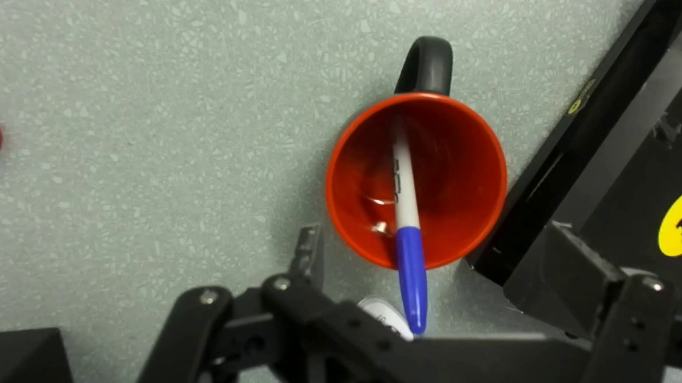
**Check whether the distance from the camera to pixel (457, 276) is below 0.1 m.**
No

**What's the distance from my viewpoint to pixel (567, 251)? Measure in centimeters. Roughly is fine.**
14 cm

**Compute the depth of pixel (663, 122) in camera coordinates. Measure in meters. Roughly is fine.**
0.23 m

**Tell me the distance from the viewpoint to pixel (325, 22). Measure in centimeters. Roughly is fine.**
26 cm

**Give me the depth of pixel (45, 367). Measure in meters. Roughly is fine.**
0.28 m

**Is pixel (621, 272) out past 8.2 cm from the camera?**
Yes

